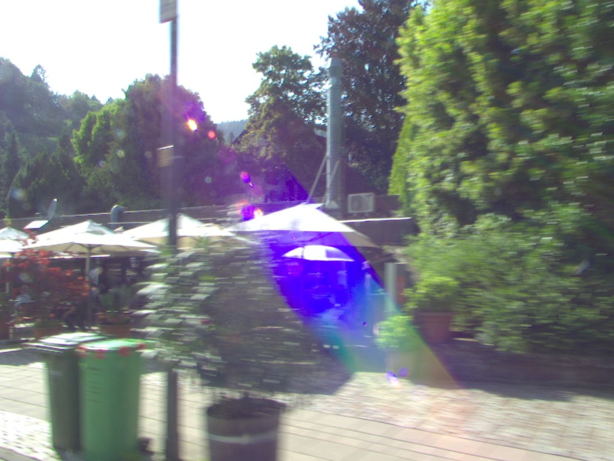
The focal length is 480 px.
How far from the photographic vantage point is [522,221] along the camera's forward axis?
8196 millimetres

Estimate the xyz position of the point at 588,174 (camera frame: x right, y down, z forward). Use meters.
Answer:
(3.83, -0.73, 6.56)

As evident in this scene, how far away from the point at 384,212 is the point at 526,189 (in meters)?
9.93

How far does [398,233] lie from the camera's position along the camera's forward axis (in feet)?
46.5

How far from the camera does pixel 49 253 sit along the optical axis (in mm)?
11070

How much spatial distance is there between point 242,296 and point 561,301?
4.93 metres

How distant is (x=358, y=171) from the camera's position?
4150cm

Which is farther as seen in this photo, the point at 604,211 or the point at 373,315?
the point at 373,315

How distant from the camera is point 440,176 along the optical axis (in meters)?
10.8

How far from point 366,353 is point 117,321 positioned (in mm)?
4911

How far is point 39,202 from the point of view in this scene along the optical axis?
3797cm

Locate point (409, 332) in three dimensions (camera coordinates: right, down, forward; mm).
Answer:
(1458, 1397, 6761)

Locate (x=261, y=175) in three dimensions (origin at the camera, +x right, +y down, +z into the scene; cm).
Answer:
(-449, -516, 4815)

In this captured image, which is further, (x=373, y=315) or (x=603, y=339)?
(x=373, y=315)

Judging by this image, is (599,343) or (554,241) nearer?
(599,343)

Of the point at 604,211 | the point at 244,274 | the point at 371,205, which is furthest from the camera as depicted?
the point at 371,205

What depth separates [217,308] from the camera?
3.23m

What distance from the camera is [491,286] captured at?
7.38m

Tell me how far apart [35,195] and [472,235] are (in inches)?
1477

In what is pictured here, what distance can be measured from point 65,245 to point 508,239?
902 centimetres

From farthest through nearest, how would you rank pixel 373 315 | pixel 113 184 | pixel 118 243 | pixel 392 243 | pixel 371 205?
pixel 113 184, pixel 371 205, pixel 392 243, pixel 373 315, pixel 118 243

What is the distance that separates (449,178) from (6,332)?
1074 cm

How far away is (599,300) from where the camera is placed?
624cm
